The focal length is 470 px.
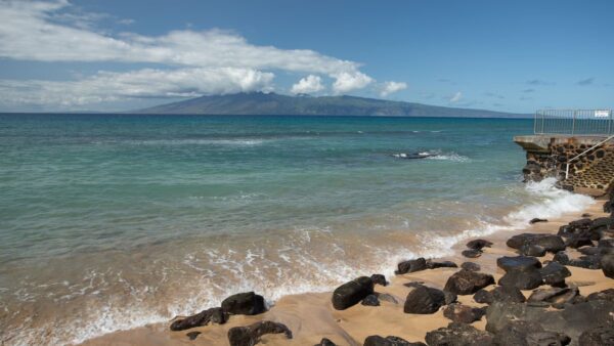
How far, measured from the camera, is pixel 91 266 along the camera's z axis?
10102mm

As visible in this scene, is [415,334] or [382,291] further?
[382,291]

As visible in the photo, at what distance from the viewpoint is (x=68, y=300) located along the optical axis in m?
8.48

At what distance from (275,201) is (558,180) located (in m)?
14.4

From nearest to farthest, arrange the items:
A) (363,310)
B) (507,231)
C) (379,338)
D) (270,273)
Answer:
(379,338) → (363,310) → (270,273) → (507,231)

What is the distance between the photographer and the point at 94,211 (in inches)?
593

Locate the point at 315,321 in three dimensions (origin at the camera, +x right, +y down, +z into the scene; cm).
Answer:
(15, 253, 790)

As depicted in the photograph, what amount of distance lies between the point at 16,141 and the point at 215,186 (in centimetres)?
3614

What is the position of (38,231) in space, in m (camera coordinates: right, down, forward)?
(-7.25, 1.59, 12.55)

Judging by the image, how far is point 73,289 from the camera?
29.4ft

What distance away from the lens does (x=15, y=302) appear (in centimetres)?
840

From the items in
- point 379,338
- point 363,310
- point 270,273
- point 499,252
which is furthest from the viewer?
point 499,252

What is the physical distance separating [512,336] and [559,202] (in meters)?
14.7

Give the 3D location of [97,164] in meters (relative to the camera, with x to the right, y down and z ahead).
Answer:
(-12.51, -0.52, 27.80)

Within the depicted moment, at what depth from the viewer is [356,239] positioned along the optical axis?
1237cm

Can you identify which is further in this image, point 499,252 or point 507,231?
point 507,231

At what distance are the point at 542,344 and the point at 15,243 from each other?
11.7 m

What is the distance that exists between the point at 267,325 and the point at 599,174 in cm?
1983

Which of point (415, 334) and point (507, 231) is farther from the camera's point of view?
point (507, 231)

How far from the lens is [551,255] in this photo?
453 inches

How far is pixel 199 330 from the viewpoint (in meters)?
7.57

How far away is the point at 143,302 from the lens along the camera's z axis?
28.1ft

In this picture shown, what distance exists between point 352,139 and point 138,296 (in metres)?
51.4
